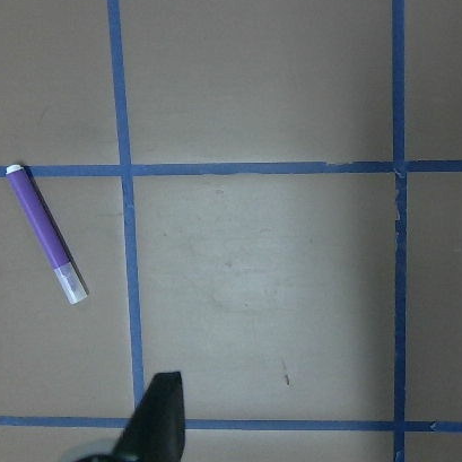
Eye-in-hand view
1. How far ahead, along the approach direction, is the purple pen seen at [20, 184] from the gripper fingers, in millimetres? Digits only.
305
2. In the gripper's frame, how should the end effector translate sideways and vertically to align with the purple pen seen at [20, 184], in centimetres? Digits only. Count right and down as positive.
[-26.0, -3.0]
